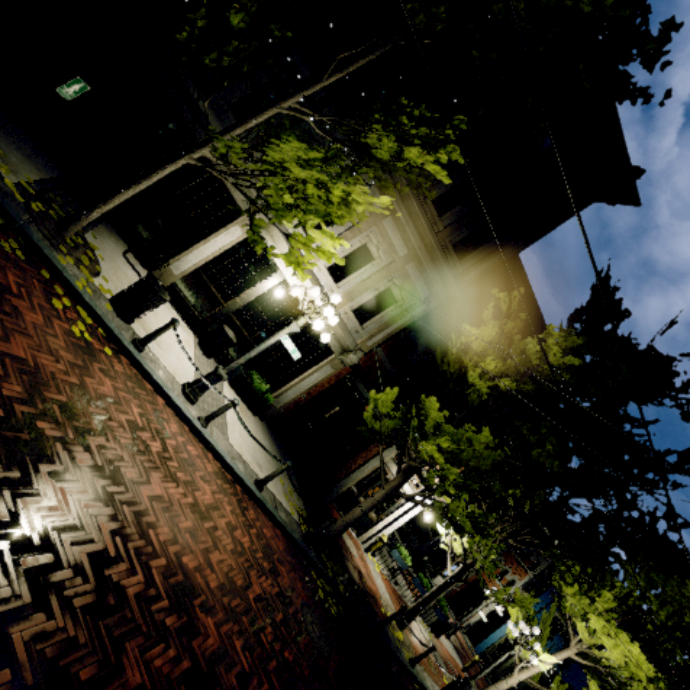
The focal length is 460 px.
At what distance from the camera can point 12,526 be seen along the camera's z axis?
4.07m

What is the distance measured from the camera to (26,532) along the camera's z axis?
4173mm

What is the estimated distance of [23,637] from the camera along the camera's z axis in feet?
12.0

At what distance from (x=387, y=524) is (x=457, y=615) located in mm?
26416

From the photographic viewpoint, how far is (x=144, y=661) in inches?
183

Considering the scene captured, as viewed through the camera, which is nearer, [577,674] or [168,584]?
[168,584]

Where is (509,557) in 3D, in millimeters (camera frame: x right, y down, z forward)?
(13584, 17217, 40062)

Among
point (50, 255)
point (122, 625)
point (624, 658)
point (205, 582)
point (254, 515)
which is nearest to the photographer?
point (122, 625)

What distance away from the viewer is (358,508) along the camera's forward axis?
40.2 ft

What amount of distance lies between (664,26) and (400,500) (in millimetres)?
16051

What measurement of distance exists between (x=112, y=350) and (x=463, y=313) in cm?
1135

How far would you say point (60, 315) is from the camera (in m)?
6.84

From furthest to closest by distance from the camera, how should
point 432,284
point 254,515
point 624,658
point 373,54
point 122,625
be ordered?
1. point 624,658
2. point 432,284
3. point 254,515
4. point 373,54
5. point 122,625

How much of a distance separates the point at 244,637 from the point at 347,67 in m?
9.19

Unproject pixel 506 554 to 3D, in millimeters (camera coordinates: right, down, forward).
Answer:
(13455, 17118, 40367)

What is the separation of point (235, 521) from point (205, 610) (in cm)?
251

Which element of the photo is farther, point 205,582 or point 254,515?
point 254,515

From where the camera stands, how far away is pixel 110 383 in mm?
7119

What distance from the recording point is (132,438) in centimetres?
680

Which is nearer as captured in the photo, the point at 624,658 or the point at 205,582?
the point at 205,582

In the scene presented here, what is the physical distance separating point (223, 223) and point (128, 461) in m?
7.76

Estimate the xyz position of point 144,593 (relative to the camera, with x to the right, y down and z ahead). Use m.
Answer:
(-2.10, 2.57, 5.18)

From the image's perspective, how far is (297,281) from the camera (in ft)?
42.8
